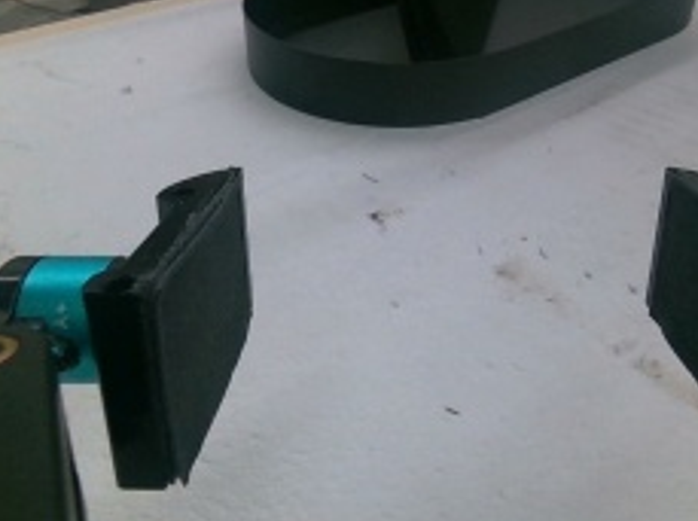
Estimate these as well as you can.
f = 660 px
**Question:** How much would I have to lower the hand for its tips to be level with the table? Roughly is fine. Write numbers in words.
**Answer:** Seven centimetres

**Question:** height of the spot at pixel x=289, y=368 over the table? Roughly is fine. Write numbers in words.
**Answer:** Zero centimetres

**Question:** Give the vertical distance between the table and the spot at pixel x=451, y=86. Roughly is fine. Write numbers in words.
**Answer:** Two centimetres

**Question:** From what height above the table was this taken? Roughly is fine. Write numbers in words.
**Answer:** Fourteen centimetres

